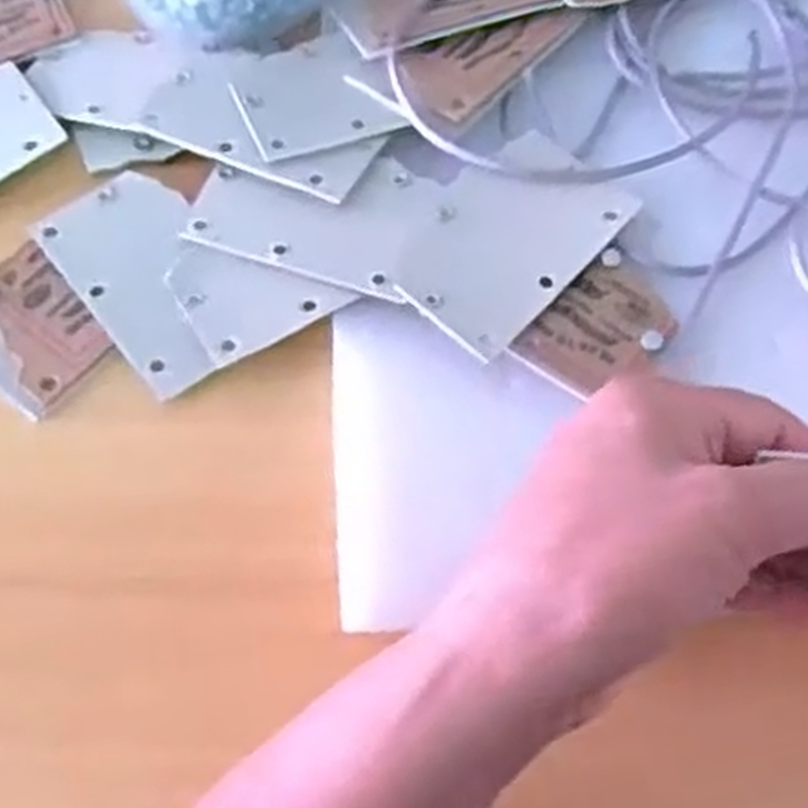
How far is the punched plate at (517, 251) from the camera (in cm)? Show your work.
Edges: (611, 184), (456, 343)
Real size ~ 7.6 cm
Size in the image = sqrt((611 - 456)**2 + (343 - 184)**2) = 222 px
Focal length ~ 1150 px
Distance = focal length * real size / size in the image = 1150 * 7.6 / 222 = 39.4 cm
